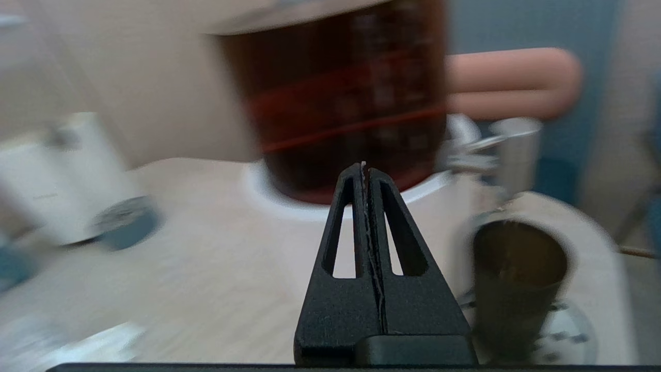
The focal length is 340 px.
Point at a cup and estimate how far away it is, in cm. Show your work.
Location: (519, 256)
Edges: (481, 340), (533, 226)
Size in pixels = sqrt((533 - 481)^2 + (340 - 226)^2) = 125 px
Physical size ≈ 12.3 cm
Distance from the camera = focal length * physical size / size in pixels = 340 * 12.3 / 125 = 33.5 cm
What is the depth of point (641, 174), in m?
1.00
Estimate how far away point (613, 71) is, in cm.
90.4
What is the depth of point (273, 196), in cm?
30.1
